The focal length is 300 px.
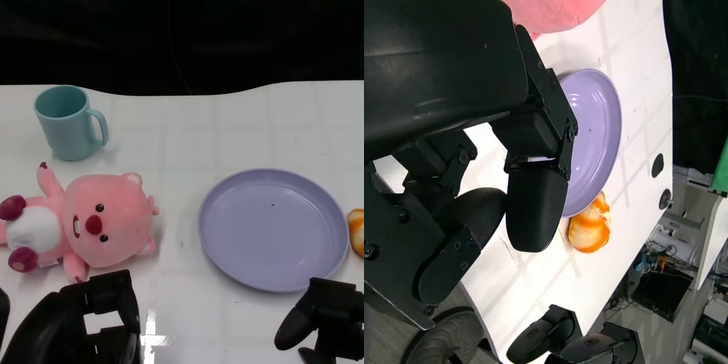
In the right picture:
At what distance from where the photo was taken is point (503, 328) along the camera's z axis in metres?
0.438

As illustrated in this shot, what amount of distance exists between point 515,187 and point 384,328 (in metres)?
0.985

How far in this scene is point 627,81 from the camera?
1.630ft

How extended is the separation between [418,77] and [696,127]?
102.7cm

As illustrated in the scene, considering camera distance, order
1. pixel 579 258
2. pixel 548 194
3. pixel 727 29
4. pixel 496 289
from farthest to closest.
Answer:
pixel 727 29, pixel 579 258, pixel 496 289, pixel 548 194

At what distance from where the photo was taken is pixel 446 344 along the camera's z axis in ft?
3.547

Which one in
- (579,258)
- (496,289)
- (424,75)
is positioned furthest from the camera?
(579,258)

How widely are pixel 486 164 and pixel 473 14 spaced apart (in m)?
0.252

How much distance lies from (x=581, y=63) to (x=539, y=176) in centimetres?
31.5

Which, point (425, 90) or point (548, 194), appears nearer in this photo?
point (425, 90)

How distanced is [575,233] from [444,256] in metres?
0.384

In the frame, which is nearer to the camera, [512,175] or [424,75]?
[424,75]

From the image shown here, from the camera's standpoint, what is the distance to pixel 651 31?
507 millimetres

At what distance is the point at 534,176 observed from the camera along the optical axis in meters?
0.122

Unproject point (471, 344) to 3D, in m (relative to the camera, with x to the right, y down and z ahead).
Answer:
(-0.299, 0.653, 1.185)

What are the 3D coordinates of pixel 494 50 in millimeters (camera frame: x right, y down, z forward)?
(-14, -36, 82)

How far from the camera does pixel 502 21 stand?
8.4 cm

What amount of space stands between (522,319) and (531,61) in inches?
17.46

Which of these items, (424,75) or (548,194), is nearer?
(424,75)

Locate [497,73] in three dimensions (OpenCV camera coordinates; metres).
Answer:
(-0.014, -0.030, 0.082)

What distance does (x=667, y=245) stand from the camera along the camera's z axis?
235.5cm

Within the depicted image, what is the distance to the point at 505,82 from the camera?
85 millimetres

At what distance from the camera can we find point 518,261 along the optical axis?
41.7 centimetres
